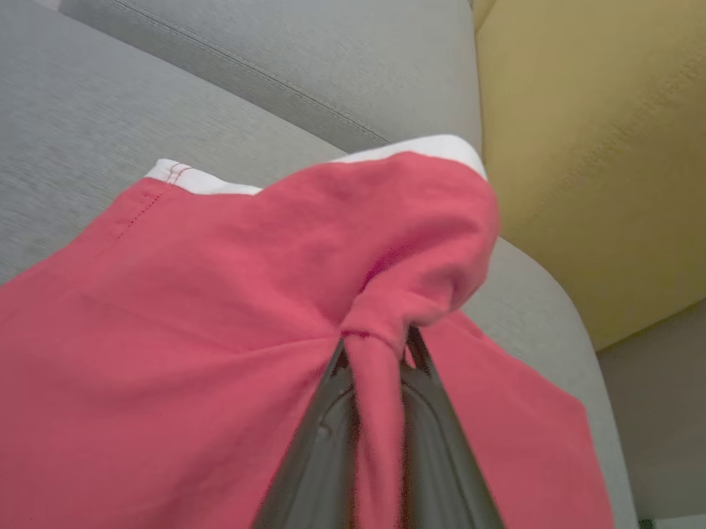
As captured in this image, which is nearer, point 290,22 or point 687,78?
point 687,78

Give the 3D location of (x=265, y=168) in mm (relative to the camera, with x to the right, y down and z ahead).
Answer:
(-62, -69, 272)

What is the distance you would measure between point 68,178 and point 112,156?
31 mm

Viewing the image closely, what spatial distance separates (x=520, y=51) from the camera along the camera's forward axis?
70.4cm

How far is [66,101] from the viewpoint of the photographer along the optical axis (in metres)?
0.231

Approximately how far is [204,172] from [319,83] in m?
0.264

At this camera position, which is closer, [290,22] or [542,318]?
[542,318]

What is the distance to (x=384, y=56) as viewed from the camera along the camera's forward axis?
1.789 feet

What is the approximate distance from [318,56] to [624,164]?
1.213ft

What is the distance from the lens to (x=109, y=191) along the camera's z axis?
0.200m

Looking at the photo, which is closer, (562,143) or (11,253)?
(11,253)

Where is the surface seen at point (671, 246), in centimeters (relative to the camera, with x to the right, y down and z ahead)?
(36.5, -2.2, 38.9)

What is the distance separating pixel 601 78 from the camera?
40.4 cm

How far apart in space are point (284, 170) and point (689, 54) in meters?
0.379

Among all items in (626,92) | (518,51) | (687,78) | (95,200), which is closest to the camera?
(95,200)

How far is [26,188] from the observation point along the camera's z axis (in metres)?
0.181

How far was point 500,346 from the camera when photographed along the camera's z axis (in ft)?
0.854

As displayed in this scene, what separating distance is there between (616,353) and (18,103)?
72.9 centimetres

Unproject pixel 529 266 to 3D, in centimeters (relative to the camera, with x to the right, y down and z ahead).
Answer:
(19.3, 0.2, 38.6)

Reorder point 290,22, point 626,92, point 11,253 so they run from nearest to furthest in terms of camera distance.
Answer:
point 11,253, point 626,92, point 290,22

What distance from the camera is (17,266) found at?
157mm

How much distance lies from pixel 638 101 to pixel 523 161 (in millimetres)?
149

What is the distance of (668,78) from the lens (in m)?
0.324
